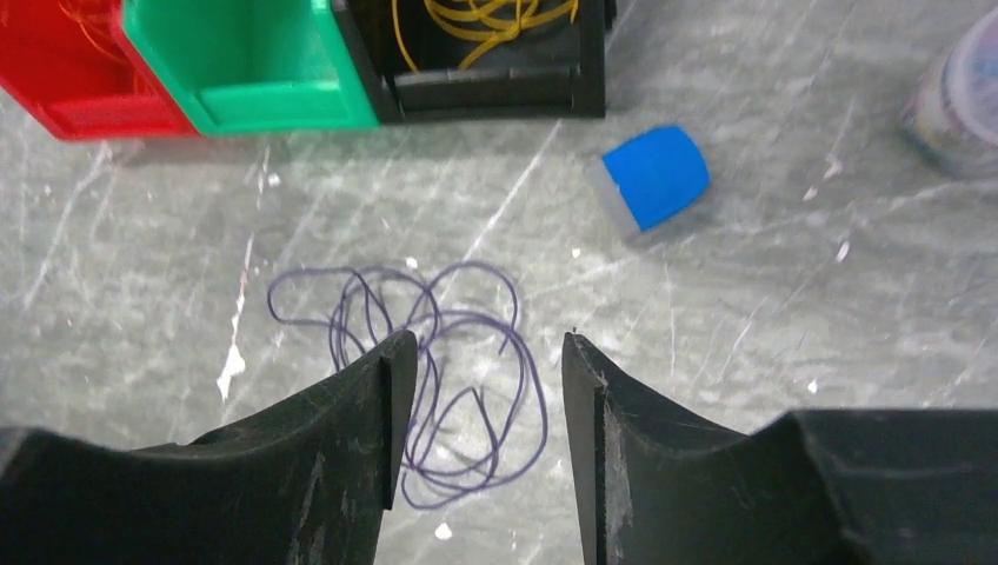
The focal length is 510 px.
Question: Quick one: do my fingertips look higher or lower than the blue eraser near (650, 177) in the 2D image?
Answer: Lower.

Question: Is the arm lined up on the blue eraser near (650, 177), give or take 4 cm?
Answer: No.

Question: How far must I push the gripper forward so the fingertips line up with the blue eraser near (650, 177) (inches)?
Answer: About 4.6 in.

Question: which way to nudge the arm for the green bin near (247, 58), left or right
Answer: Left.

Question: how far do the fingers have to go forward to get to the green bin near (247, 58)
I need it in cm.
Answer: About 23.3 cm.

